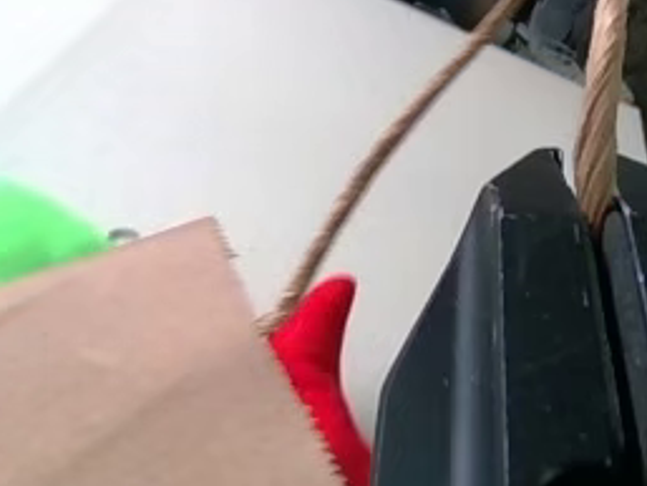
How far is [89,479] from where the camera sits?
16.4 cm

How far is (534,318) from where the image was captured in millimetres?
66

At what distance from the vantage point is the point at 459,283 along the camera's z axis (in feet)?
0.24

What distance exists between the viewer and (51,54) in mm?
476

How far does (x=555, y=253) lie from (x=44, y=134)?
0.39 metres

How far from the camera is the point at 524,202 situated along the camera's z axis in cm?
7.7

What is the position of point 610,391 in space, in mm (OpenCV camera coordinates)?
(18, 9, 61)

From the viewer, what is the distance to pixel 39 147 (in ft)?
1.39

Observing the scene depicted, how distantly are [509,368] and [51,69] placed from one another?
1.424ft

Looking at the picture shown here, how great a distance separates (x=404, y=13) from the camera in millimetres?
644

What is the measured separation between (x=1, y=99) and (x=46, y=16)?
0.08 meters

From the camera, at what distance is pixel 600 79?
8.7 cm

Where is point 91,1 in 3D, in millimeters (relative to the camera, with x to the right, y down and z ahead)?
(-117, -124, 521)

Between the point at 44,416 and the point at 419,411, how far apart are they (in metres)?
0.12

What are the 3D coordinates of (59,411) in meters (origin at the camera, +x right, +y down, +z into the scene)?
(-0.041, 0.027, 0.172)

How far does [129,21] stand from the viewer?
1.702 ft
